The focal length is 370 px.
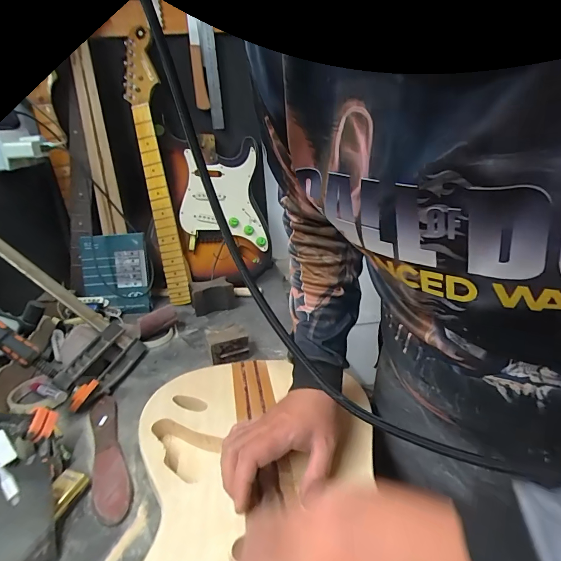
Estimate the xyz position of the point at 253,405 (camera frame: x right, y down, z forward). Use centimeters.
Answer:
(-3.8, 17.6, 52.6)

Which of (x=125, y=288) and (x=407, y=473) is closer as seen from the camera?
(x=407, y=473)

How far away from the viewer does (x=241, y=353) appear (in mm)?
676

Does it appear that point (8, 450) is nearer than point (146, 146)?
Yes

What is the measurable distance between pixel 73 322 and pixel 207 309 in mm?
276

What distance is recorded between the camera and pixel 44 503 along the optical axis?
420 millimetres

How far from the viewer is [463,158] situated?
0.639ft

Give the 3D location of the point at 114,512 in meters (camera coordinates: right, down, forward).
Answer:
(-0.188, 0.263, 0.421)

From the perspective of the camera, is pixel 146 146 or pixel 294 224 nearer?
pixel 294 224

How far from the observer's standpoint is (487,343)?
251 mm

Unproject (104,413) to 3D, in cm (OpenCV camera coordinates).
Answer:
(-26.8, 20.2, 56.7)

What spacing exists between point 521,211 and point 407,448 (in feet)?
1.295

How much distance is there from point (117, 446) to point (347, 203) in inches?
18.05

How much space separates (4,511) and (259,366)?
0.352 metres

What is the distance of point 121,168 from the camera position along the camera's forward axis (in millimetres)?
882

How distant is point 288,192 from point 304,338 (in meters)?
0.184

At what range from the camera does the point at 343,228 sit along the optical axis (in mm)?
290

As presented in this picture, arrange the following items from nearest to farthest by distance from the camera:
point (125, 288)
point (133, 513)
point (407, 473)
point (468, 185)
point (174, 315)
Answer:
point (468, 185)
point (133, 513)
point (407, 473)
point (174, 315)
point (125, 288)

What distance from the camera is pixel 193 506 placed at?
38.9 centimetres

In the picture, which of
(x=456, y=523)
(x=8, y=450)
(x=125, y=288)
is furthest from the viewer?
(x=125, y=288)

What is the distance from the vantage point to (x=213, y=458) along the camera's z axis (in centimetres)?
47.4

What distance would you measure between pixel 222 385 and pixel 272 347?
0.581 feet

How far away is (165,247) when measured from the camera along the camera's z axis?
0.910 meters
